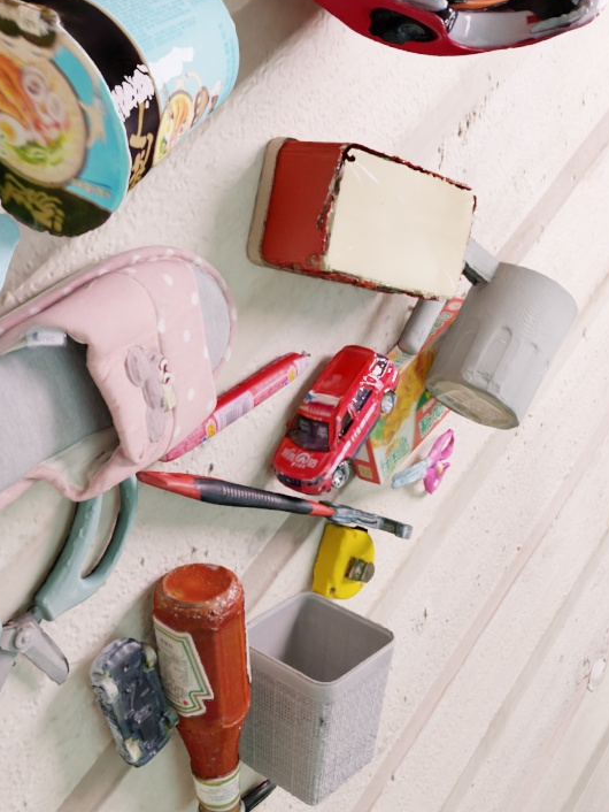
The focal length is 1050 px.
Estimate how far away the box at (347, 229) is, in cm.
70.6
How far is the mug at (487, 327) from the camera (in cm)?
80.3
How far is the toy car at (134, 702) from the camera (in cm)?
66.3
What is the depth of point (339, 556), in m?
0.807
